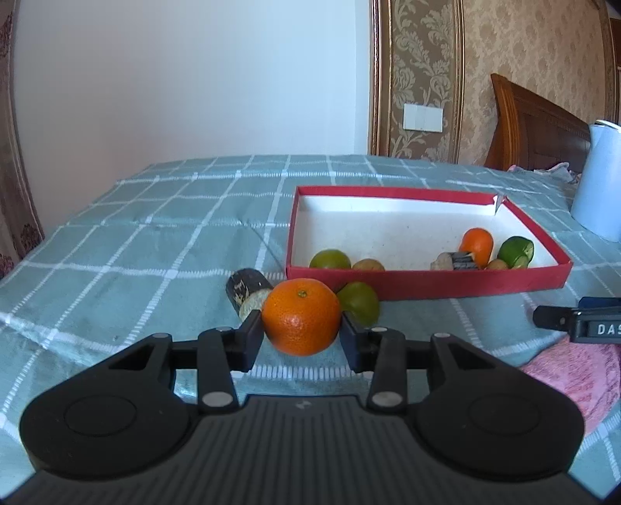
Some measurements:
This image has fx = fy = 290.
The orange at (300,312) — how wide is it in reality? Tell me briefly.
The orange at (300,312) is approximately 3.7 centimetres in width.
Which has the lower depth value, the green fruit at (359,298) or the wooden headboard? Answer in a sentence.
Between the green fruit at (359,298) and the wooden headboard, the one closer to the camera is the green fruit.
Distance between the red box at (399,227) and the wooden headboard at (535,134) please
Answer in a sentence.
The straight-line distance between the red box at (399,227) and the wooden headboard at (535,134) is 121.3 centimetres.
Which one is less deep in the scene, the orange at (300,312) or the red box? Answer in a sentence.
In the comparison between the orange at (300,312) and the red box, the closer to the camera is the orange.
